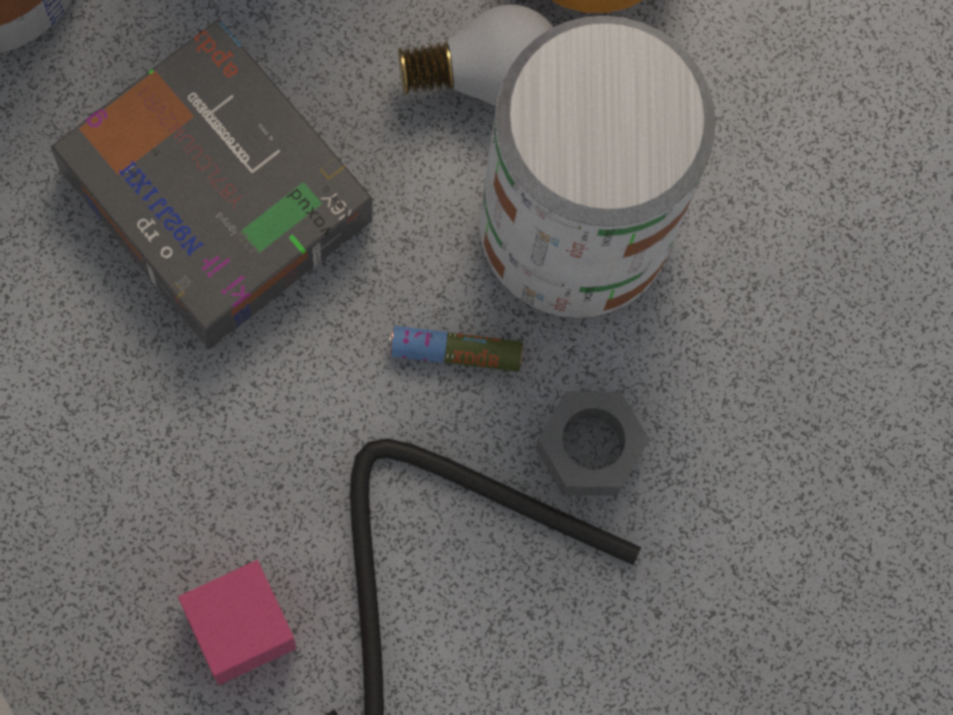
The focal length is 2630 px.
Question: Which is closer: the can at pixel (593,164), pixel (65,53)?
Answer: can at pixel (593,164)

Question: Say the depth of pixel (627,47). Answer in mm. Digits only.
Answer: 789

Question: What depth would a depth sensor at the camera report for the battery at pixel (456,349)? Answer in mm. Digits only.
Answer: 880

Question: How far does the camera sit from the cube at pixel (237,622)? Answer in mm. Digits only.
Answer: 838

Question: Give the depth of the box at pixel (213,183) relative to the camera. Answer in mm. Digits only.
Answer: 870

